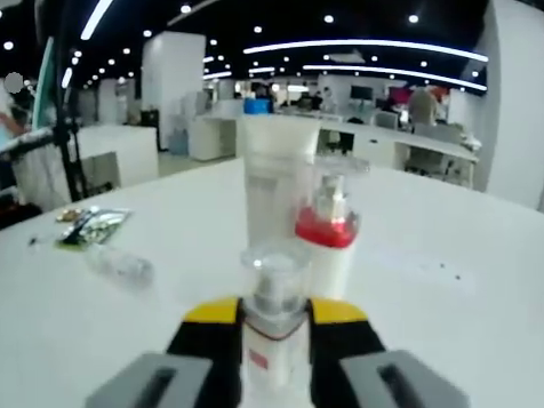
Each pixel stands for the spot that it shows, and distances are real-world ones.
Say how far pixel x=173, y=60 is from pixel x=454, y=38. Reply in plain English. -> From pixel x=173, y=60 to pixel x=454, y=38 it is 16.8 feet.
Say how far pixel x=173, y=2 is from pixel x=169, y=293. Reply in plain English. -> From pixel x=173, y=2 to pixel x=169, y=293 it is 14.0 feet.
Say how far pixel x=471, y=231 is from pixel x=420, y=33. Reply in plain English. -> From pixel x=471, y=231 to pixel x=420, y=33 it is 14.4 feet.
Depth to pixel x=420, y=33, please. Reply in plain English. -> The camera is separated from pixel x=420, y=33 by 9.1 feet.
